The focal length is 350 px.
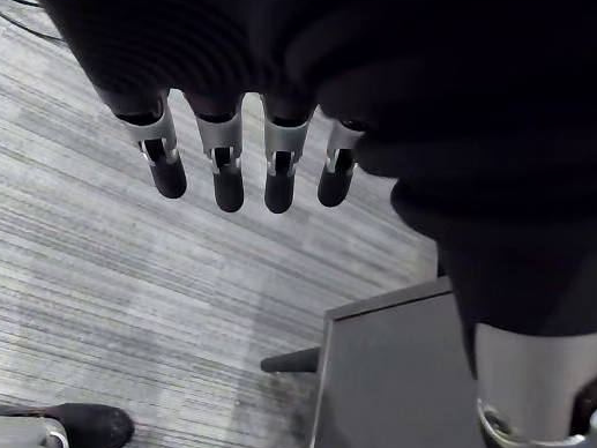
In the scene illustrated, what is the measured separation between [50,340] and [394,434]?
0.504 m

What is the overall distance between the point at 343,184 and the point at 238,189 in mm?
52

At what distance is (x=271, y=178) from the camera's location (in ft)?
0.520

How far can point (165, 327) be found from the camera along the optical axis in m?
0.585

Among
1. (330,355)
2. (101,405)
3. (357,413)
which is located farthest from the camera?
(101,405)

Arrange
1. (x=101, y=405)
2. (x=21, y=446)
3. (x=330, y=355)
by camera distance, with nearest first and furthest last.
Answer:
1. (x=21, y=446)
2. (x=330, y=355)
3. (x=101, y=405)

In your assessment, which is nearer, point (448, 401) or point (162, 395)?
point (448, 401)

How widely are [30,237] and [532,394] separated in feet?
2.198

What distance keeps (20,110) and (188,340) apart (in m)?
0.485

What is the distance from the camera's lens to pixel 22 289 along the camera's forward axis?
512mm

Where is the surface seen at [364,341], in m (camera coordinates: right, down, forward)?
(0.071, 0.126, 0.365)

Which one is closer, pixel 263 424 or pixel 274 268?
pixel 263 424

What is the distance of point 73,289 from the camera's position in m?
0.543

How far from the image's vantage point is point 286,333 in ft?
2.261

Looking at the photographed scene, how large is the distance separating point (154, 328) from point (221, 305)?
12.3cm

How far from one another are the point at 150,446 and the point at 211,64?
24.38 inches

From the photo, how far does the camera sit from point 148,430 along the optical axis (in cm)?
51.8

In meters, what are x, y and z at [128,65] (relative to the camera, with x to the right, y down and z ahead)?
(-0.031, -0.029, 0.065)

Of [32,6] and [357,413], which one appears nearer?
[357,413]

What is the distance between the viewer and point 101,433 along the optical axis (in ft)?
1.573

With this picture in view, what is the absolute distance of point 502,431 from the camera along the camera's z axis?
5.9 cm

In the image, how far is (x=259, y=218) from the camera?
75.4 cm

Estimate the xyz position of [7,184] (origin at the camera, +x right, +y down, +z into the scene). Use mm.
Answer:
(-461, -63, 553)
